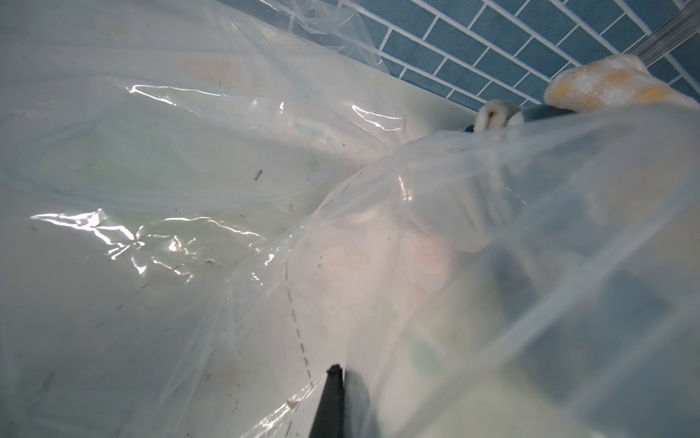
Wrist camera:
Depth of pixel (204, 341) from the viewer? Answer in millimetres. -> 171
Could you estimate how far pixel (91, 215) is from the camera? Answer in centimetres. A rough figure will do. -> 17
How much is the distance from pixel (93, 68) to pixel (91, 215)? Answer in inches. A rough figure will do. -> 5
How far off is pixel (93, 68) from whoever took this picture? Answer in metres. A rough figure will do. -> 0.21
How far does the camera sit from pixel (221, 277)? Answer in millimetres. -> 190
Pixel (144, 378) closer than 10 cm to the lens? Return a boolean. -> False
